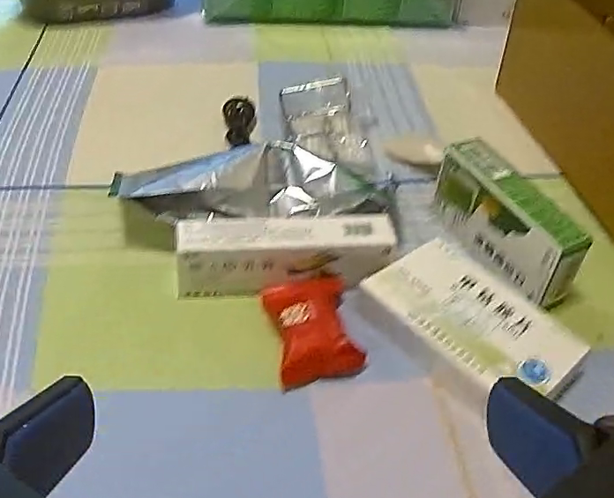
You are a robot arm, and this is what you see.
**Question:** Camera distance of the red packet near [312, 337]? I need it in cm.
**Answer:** 34.1 centimetres or so.

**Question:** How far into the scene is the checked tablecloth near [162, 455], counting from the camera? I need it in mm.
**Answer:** 304 millimetres from the camera.

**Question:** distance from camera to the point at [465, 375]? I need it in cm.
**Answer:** The camera is 32.8 centimetres from the point at [465, 375].

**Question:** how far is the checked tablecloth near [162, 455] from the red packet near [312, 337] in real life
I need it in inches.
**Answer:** My estimate is 3.9 inches.

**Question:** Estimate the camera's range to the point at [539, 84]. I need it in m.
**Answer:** Somewhere near 0.514 metres.

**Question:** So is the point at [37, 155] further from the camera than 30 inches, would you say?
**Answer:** Nope

